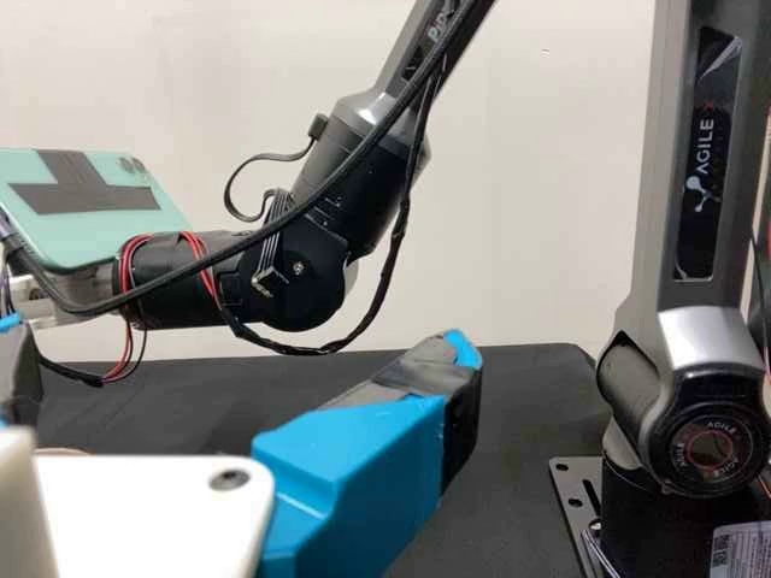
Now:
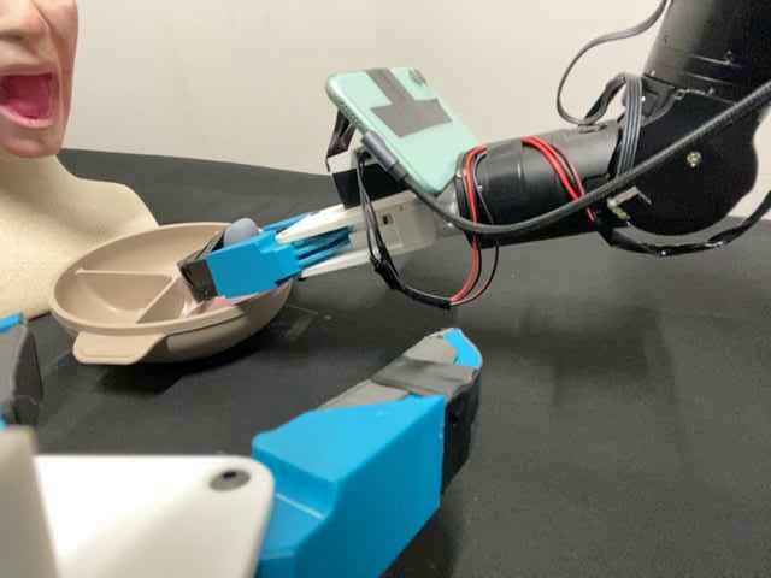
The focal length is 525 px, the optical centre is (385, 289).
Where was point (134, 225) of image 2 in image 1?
out of view
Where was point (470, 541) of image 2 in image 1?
out of view
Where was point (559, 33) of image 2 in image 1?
hidden
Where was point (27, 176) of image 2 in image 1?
out of view
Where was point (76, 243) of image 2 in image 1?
out of view
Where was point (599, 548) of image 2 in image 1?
out of view
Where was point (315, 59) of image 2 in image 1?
hidden
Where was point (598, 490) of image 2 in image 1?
out of view
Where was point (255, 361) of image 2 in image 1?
out of view
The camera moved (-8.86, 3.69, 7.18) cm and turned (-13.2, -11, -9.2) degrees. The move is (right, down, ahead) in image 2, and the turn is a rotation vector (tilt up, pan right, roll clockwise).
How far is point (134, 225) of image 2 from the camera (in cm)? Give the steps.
Same point in image 1: out of view, so can't triangulate
Depth by eye ~ 50.8 cm
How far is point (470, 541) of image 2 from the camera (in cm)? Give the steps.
Same point in image 1: out of view, so can't triangulate
Depth by eye ~ 23.9 cm
